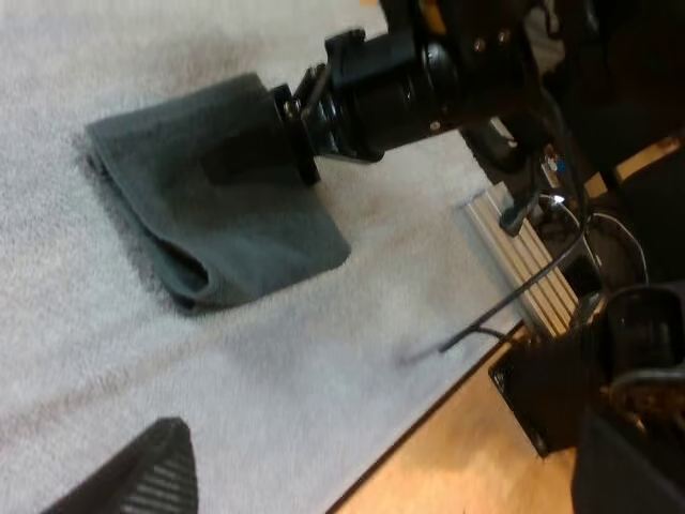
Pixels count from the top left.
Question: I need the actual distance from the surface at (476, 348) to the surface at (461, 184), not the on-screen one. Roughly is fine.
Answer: Estimated: 179 mm.

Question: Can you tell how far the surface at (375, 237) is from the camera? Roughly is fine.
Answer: 557 mm, roughly.

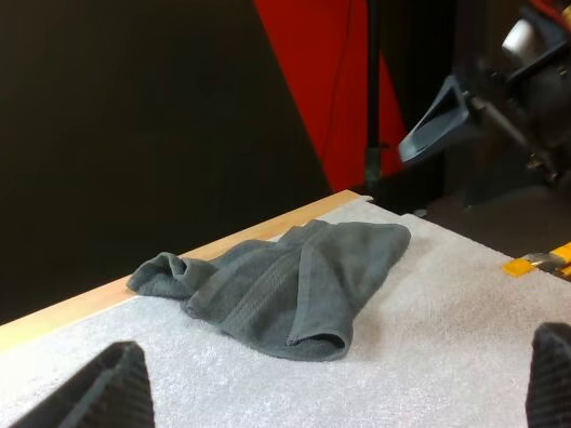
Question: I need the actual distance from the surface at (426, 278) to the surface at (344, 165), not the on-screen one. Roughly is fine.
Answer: Estimated: 966 mm.

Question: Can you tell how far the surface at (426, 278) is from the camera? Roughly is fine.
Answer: 823 mm, roughly.

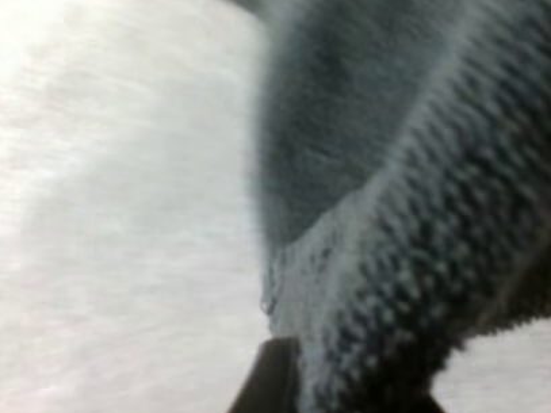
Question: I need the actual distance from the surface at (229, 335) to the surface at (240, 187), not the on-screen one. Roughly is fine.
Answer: Estimated: 51 mm.

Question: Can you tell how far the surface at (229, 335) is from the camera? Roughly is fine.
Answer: 286 mm, roughly.

